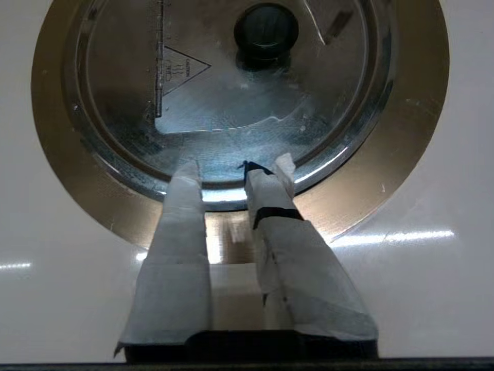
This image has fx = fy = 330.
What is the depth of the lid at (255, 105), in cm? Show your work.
Real size ≈ 21.9 cm
Edge pixels: (70, 105), (381, 105)
Apparent size = 381 − 70 = 311 px
Depth = focal length × real size ÷ apparent size = 330 × 21.9 ÷ 311 = 23.2 cm
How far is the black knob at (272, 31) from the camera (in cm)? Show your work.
Real size ≈ 4.3 cm
Edge pixels: (234, 31), (298, 31)
Apparent size = 298 − 234 = 64 px
Depth = focal length × real size ÷ apparent size = 330 × 4.3 ÷ 64 = 22.2 cm
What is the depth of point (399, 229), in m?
0.20
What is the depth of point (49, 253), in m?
0.23
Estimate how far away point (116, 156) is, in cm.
23.7
